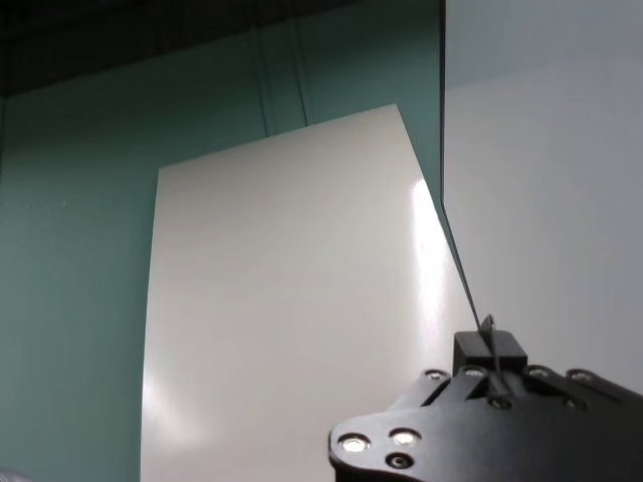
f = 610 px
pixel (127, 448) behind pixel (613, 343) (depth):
4 ft
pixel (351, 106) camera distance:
8 ft
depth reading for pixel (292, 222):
6 ft
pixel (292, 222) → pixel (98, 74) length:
4 ft
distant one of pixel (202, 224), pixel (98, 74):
pixel (98, 74)
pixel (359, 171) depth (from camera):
7 ft
